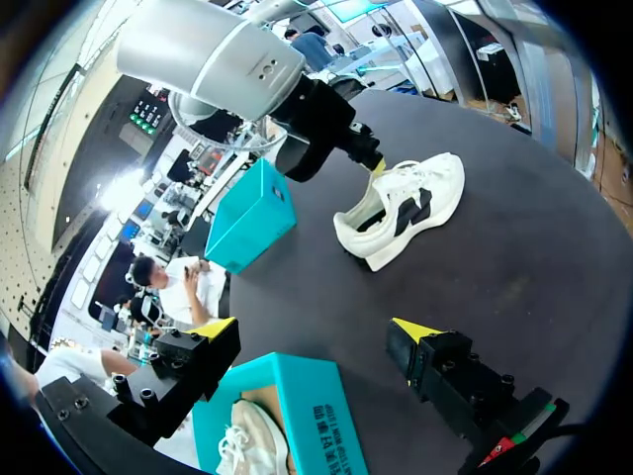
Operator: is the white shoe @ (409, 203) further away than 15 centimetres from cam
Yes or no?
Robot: Yes.
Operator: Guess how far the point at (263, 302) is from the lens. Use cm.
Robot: Roughly 53.7 centimetres from the viewpoint.
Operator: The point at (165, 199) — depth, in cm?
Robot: Roughly 505.1 centimetres from the viewpoint.
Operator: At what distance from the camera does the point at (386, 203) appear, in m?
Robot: Approximately 0.305 metres.
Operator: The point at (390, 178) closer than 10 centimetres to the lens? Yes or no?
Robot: No.
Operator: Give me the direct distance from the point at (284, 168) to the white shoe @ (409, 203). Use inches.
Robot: Just about 8.0 inches.
